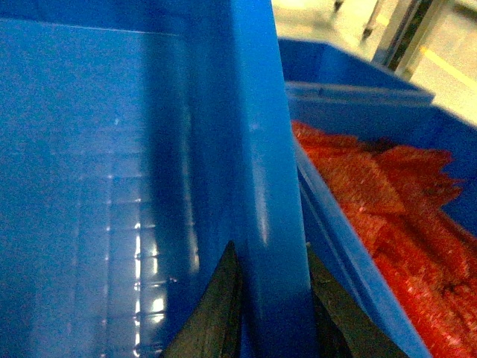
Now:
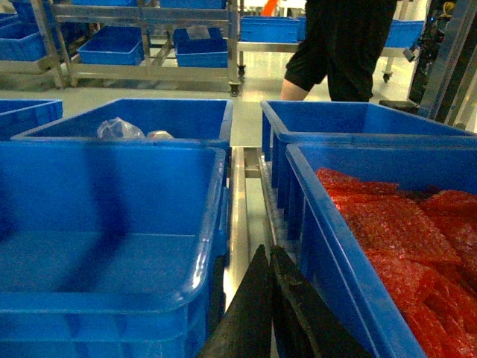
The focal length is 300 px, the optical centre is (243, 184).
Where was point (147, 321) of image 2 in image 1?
hidden
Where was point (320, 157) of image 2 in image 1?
[289, 109]
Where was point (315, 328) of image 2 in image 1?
on the gripper
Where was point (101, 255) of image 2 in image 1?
hidden
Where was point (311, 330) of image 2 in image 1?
on the gripper
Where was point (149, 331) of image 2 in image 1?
hidden
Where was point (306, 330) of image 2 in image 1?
on the gripper
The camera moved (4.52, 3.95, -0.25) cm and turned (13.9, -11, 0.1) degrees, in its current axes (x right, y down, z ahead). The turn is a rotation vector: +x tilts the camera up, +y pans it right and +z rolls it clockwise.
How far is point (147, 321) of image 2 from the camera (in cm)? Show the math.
Same point in image 1: hidden, so can't triangulate
Depth: about 17.6 cm
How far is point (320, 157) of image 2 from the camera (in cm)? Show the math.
Same point in image 1: (289, 109)
Lens distortion: small
Corrected for the turn = (289, 109) rotated by (-13.9, 11, -0.1) degrees = (348, 182)
Parallax in x = 348 - 320 = 28 px
Pixels from centre = 348 - 243 = 105 px
Depth = (focal length * move right - pixels from centre * move ahead) / parallax = (300 * 4.52 - 105 * (-0.25)) / 28 = (1356 - (-26.25)) / 28 = 1382.25 / 28 = 49.4 cm
